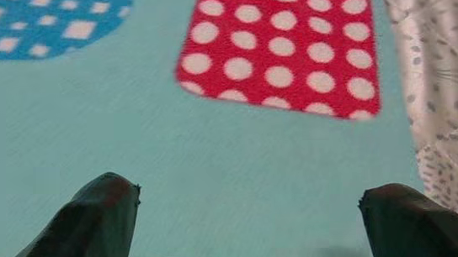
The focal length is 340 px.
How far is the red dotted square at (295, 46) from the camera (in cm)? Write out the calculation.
Real span ≈ 13.5 cm
Opposite edges: (185, 39), (374, 52)
Span in pixels = √((374 − 185)² + (52 − 39)²) = 189 px
Depth = focal length × real span / span in pixels = 340 × 13.5 / 189 = 24.3 cm
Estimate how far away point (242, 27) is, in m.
0.246
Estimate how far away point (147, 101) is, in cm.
20.3
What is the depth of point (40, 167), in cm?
17.4
